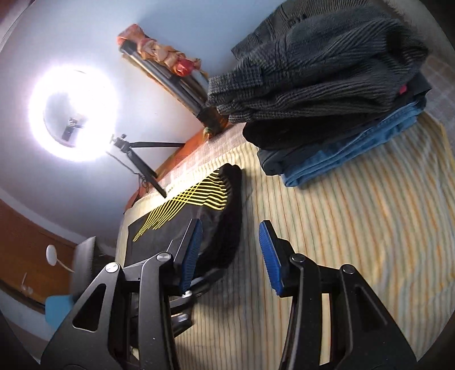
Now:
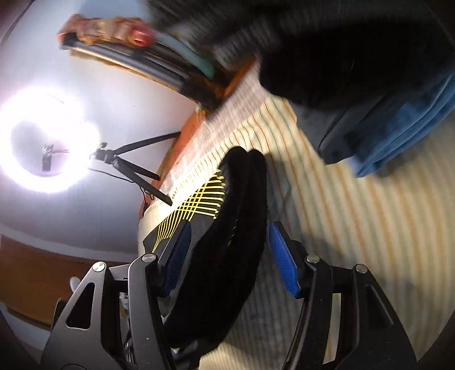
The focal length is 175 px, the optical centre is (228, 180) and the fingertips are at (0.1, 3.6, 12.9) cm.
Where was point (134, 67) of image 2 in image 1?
[168, 86]
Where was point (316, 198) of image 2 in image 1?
[264, 197]
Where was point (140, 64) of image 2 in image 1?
[172, 86]
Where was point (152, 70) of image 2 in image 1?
[180, 93]
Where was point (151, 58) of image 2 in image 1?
[183, 85]
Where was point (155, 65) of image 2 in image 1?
[184, 91]
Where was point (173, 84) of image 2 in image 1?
[192, 108]
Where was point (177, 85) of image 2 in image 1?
[194, 110]
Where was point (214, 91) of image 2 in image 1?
[219, 122]
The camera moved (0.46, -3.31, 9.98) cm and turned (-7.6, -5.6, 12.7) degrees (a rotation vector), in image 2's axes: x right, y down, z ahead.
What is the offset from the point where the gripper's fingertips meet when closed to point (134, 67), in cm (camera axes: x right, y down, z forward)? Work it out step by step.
Match in image 1: (168, 86)
Lens distortion: too large to triangulate
Depth: about 17.9 cm
Right of the camera: about -12.9 cm
Down from the camera: about -15.6 cm
From the fingertips = (right, down, depth) - fingertips = (-12.9, -15.6, 17.9) - (0.1, 3.6, 12.9) = (-13.0, -19.2, 5.0) cm
Between the fingers? no
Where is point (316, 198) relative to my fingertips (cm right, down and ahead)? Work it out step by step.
Match in image 1: (264, 197)
Lens distortion: too large to triangulate
Depth: about 11.3 cm
Right of the camera: about 6.2 cm
Down from the camera: about 1.2 cm
From the fingertips = (right, down, depth) - fingertips = (6.2, 1.2, 11.3) - (0.1, 3.6, 12.9) = (6.1, -2.4, -1.6) cm
Between the fingers? no
